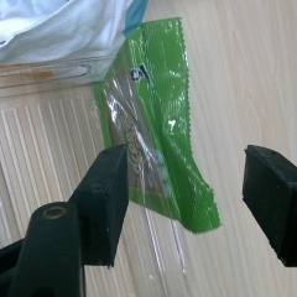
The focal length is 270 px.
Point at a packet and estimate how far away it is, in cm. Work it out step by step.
Position in the image: (155, 135)
Edge pixels: (132, 32), (168, 217)
Size in pixels = sqrt((168 - 132)^2 + (217 - 32)^2) = 188 px
Actual size: about 10.6 cm
Distance = focal length * actual size / size in pixels = 270 * 10.6 / 188 = 15.2 cm
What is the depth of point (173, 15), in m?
0.302
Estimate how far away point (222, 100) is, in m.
0.321
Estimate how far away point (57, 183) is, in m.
0.260
